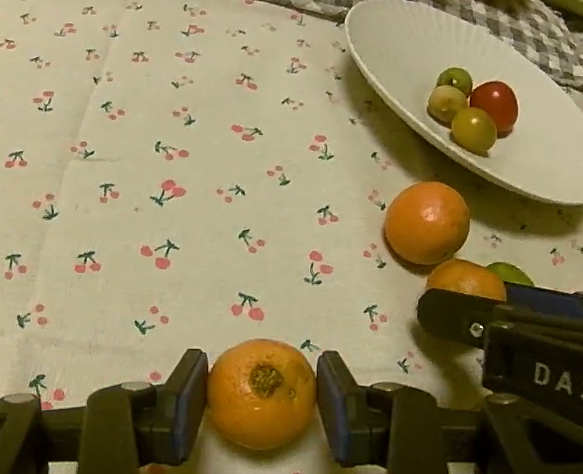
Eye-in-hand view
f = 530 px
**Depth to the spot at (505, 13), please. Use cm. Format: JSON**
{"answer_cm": 46}

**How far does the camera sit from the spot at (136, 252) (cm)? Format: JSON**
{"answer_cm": 21}

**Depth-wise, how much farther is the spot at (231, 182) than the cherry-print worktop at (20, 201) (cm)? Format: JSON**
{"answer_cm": 5}

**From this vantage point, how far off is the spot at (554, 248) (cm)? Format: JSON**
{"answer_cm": 30}

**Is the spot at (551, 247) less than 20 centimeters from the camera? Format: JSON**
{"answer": false}

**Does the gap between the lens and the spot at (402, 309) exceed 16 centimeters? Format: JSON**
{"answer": true}

